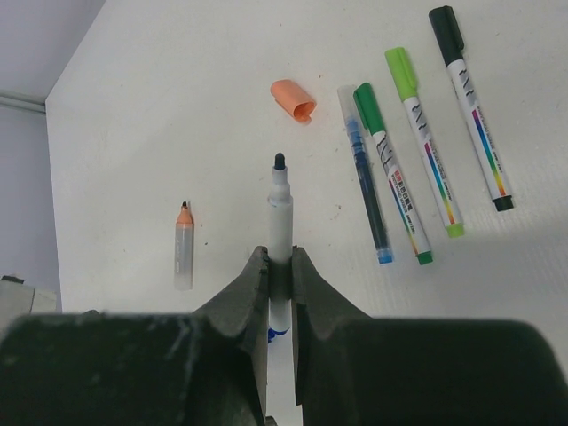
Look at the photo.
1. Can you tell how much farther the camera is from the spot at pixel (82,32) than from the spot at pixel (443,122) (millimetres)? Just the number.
421
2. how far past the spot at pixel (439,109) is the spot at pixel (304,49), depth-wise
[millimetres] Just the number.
75
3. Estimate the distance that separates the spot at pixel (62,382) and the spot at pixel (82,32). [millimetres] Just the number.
808
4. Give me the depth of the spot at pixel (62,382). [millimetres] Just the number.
30
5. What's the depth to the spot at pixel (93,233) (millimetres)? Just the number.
591
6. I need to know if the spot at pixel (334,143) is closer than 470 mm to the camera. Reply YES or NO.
YES
